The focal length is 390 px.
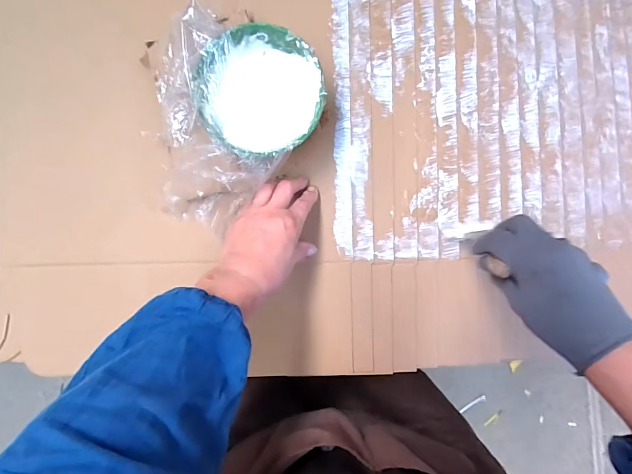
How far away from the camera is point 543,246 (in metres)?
0.34

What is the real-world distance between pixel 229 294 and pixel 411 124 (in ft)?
1.00

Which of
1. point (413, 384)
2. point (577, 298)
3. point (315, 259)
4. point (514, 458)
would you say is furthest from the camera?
point (514, 458)

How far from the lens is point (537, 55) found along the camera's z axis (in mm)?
506

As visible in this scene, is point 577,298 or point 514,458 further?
point 514,458

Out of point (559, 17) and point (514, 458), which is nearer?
point (559, 17)

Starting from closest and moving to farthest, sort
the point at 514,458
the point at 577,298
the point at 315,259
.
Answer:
the point at 577,298 < the point at 315,259 < the point at 514,458

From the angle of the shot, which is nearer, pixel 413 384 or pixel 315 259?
pixel 315 259

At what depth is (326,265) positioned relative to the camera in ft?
1.54

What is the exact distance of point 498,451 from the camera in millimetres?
1371

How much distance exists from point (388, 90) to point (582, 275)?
0.962 ft

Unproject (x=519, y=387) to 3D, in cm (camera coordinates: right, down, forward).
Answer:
(70.7, 52.2, 134.9)

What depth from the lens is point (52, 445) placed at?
22.7 cm

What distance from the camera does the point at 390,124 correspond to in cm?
47.7

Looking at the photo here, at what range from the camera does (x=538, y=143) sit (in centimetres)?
50.2

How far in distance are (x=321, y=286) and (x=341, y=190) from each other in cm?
11.8

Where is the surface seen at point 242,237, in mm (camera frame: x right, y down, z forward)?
(-74, 0, 392)

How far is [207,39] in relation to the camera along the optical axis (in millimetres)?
389

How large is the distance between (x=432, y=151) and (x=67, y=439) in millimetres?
446

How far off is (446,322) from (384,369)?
0.321ft

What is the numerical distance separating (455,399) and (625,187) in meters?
1.04

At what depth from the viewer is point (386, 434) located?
44.0 cm

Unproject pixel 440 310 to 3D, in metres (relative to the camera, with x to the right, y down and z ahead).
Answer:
(0.156, 0.091, 0.483)
